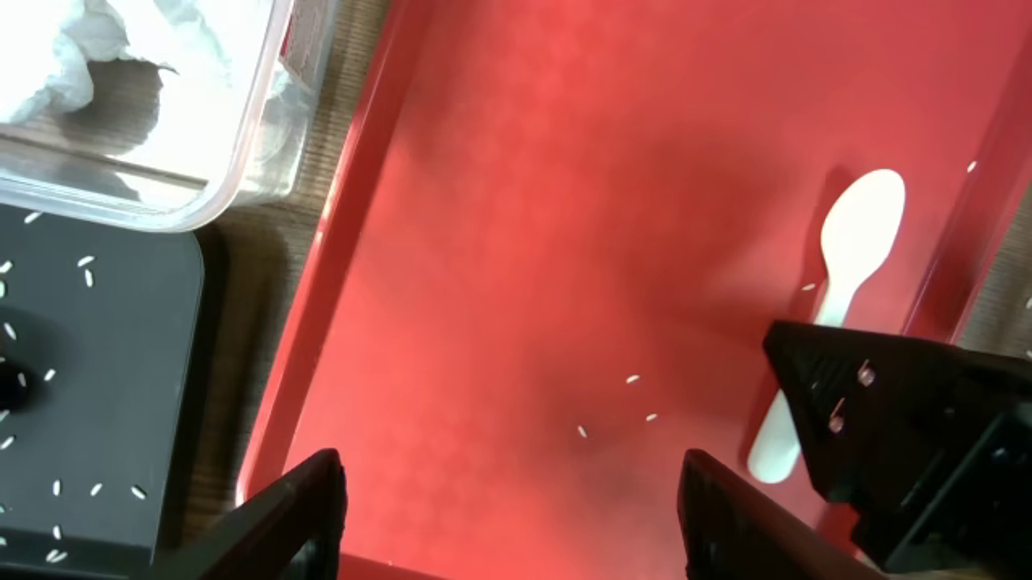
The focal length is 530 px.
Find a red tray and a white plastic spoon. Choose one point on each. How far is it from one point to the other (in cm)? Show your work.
Red tray: at (607, 150), depth ≈ 23.6 cm
White plastic spoon: at (861, 223), depth ≈ 24.6 cm
Offset across the image ≈ 12.7 cm
Depth offset = 24.6 - 23.6 = 1.0 cm
Straight-line distance = √(offset across the image² + depth offset²) = √(12.7² + 1.0²) = 12.7 cm
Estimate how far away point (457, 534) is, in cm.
25.1
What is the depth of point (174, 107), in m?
0.210
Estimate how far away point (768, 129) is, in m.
0.244
